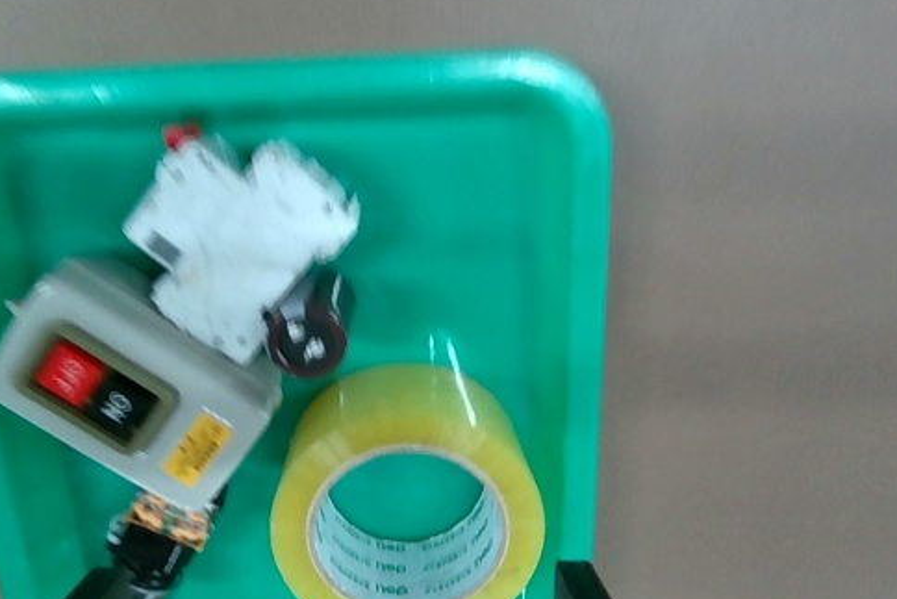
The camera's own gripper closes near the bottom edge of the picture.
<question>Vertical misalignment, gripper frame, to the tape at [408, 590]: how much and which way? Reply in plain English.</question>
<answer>Jog 7.6cm down.</answer>
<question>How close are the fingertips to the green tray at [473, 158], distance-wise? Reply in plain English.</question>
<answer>17.9cm, roughly.</answer>
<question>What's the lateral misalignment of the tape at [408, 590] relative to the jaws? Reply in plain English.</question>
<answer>Just about 1.8cm right.</answer>
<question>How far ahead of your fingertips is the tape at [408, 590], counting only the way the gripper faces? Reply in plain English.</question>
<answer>Roughly 14.5cm ahead of the tips.</answer>
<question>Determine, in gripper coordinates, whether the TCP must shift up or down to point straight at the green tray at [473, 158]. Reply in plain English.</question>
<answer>It's up in the gripper's frame.</answer>
